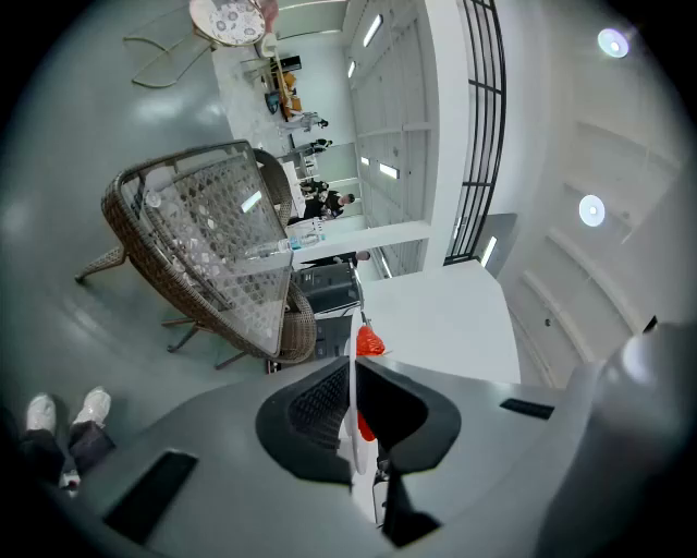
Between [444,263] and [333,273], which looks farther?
[444,263]

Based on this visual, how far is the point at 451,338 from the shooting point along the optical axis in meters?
2.000

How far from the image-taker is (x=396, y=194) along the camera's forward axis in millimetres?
3657

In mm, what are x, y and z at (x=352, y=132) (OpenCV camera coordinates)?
(82, -4960, 4557)

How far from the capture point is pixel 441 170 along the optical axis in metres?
1.701

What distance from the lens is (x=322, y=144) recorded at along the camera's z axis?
178.90 inches

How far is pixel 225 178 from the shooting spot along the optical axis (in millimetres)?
385

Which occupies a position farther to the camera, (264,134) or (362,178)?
(362,178)

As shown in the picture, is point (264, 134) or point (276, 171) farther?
point (264, 134)

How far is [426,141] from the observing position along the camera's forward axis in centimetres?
199.5

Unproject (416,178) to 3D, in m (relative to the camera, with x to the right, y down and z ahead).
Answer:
(1.241, -1.842, 2.669)

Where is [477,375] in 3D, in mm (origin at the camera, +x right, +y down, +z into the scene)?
(1619, 1253, 1586)

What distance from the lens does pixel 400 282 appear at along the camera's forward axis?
9.217 ft

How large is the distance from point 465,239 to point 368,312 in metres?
2.344

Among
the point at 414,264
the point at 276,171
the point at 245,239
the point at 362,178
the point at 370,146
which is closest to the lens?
the point at 245,239

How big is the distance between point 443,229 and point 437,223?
17.9 cm

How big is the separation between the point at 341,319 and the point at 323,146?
18.592 feet

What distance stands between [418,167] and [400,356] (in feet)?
10.165

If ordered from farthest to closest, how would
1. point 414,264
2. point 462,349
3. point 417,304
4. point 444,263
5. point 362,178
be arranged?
point 362,178 > point 414,264 > point 444,263 > point 417,304 > point 462,349

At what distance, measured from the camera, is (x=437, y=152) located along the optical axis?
1.571m

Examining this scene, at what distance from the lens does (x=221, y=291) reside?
0.336 m

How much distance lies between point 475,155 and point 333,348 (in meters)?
3.110

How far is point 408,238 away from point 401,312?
3.733 ft
